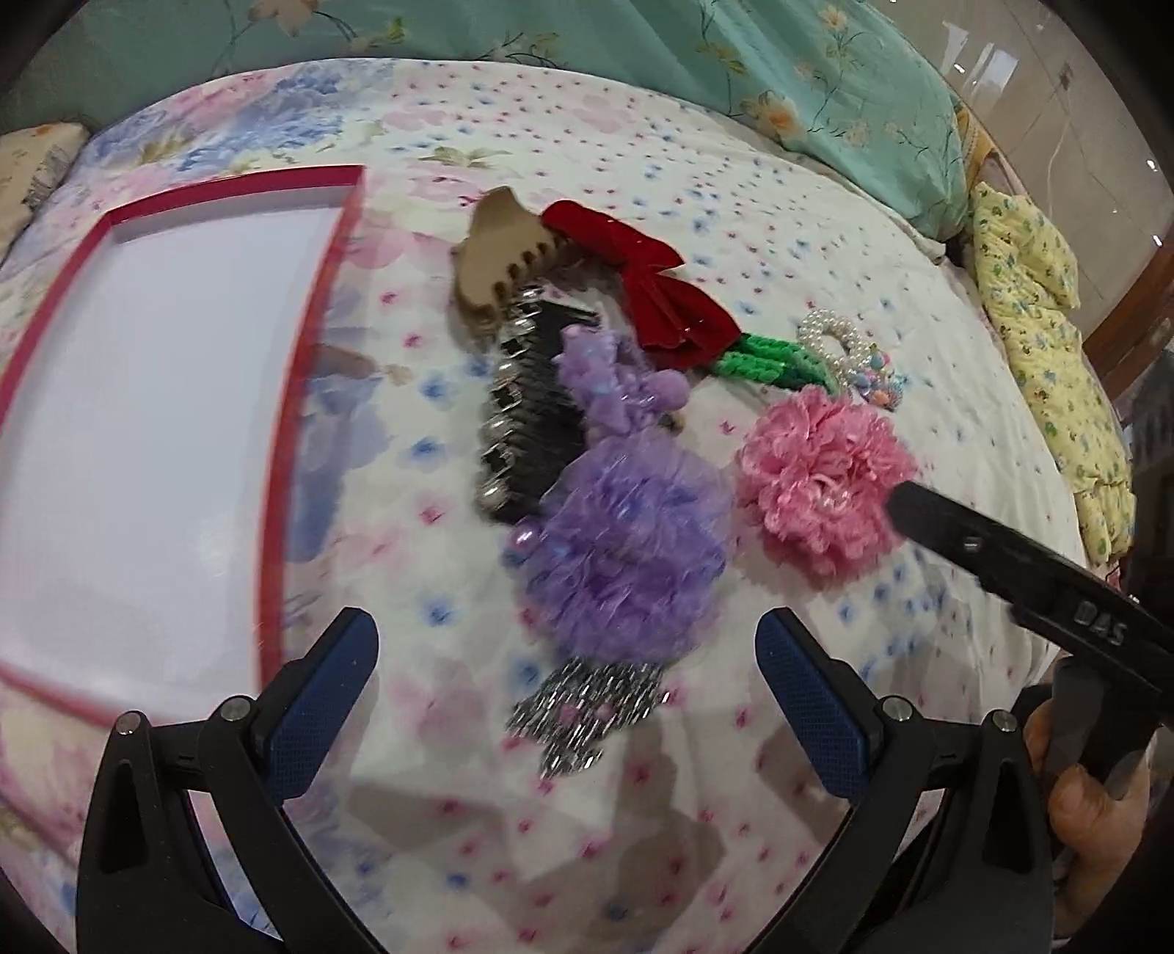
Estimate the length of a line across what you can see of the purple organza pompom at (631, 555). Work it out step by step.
Real size: about 8.1 cm
Edge pixels: (557, 644), (708, 463)
Apparent size = sqrt((708 - 557)^2 + (644 - 463)^2) = 236 px
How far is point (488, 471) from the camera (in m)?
0.168
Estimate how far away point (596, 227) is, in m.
0.228
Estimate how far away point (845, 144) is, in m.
0.431
